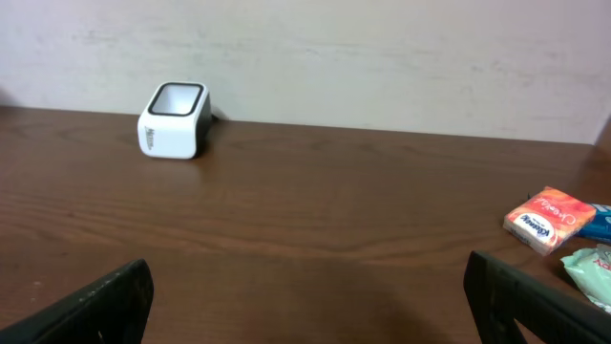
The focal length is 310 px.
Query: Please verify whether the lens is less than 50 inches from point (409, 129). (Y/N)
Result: Y
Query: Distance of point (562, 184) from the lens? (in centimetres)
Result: ~47.2 centimetres
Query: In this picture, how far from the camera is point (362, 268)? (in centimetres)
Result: ~31.3 centimetres
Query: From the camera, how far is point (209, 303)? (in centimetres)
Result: ~27.0 centimetres
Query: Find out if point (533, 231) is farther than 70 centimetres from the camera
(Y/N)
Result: N
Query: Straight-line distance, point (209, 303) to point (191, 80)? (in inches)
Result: ~17.4 inches
